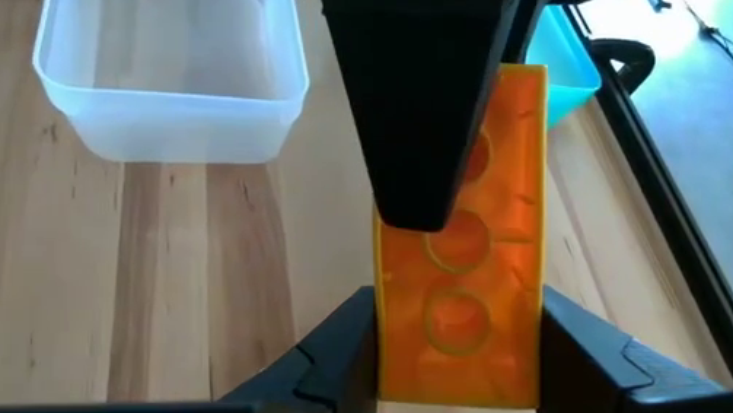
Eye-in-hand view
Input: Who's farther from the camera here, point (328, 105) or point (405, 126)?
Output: point (328, 105)
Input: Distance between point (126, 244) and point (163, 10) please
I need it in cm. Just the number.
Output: 18.5
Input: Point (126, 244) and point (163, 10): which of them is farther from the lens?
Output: point (163, 10)
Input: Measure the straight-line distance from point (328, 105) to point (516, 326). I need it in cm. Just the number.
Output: 29.4
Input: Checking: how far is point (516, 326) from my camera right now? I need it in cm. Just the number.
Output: 8.4
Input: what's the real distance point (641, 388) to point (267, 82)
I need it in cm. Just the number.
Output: 32.9
